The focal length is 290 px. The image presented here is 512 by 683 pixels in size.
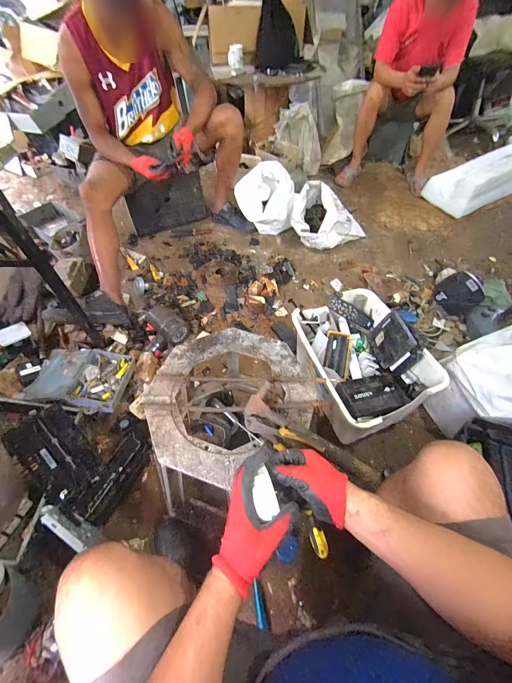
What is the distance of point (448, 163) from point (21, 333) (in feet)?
8.799

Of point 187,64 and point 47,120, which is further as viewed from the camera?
point 47,120

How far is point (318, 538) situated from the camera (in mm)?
460

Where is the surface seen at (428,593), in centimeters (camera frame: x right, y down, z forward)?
(21.1, 30.9, 35.9)

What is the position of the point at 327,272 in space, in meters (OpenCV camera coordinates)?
(0.359, -0.346, 1.466)

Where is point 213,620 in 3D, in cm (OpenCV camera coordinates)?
(-5.1, 33.5, 35.2)

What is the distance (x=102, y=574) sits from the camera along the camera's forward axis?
1.259 ft

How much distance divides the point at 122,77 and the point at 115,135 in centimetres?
20.3

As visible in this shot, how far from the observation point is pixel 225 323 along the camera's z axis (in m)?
1.285

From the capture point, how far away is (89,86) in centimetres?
111.9

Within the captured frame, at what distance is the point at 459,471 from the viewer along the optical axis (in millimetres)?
457

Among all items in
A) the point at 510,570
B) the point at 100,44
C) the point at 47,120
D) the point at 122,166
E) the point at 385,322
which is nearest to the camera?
the point at 510,570

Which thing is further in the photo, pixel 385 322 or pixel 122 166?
pixel 122 166

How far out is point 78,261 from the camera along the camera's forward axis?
50.04 inches

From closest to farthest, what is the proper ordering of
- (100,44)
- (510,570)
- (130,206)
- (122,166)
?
(510,570)
(100,44)
(122,166)
(130,206)

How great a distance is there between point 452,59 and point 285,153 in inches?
36.11

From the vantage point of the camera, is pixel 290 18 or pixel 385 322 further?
pixel 290 18

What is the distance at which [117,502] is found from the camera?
33.12 inches

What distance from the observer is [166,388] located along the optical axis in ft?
2.329

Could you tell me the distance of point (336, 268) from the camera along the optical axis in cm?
146.9

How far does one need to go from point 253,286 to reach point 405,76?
4.017 feet

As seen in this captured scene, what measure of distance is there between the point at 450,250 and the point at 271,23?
64.71 inches

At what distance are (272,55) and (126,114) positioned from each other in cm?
116.1
